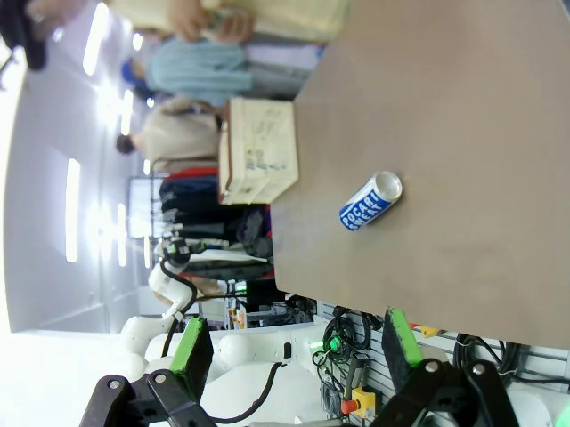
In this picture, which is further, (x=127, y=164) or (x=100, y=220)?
(x=127, y=164)

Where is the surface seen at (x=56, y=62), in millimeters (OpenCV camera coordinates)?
(-2169, -1463, 2258)

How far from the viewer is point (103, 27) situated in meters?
3.145

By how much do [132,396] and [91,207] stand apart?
3.884 m

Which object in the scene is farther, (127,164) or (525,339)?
(127,164)

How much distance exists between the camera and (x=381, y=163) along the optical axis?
0.536 metres

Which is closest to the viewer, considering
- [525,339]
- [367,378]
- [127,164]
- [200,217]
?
[525,339]

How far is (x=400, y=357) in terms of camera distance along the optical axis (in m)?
0.110

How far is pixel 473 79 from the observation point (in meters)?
0.317

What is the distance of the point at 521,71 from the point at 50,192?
2.999m

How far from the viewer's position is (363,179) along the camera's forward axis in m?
0.596

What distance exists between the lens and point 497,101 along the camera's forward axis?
0.289 meters

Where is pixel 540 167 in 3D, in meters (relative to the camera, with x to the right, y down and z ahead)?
(0.248, -0.049, 0.245)

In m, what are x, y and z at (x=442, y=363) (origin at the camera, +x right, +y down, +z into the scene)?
(0.055, 0.051, 0.097)

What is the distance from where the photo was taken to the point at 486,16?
0.274m

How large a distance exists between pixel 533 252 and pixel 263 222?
1.921 metres

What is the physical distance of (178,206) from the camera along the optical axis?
2012 mm

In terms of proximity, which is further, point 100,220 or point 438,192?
point 100,220

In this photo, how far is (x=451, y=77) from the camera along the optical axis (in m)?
0.353

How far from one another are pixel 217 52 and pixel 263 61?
341 millimetres

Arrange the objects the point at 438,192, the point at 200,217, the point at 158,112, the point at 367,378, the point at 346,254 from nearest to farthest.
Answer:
the point at 438,192 → the point at 346,254 → the point at 367,378 → the point at 200,217 → the point at 158,112

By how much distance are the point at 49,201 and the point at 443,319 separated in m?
2.864

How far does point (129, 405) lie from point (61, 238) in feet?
9.833
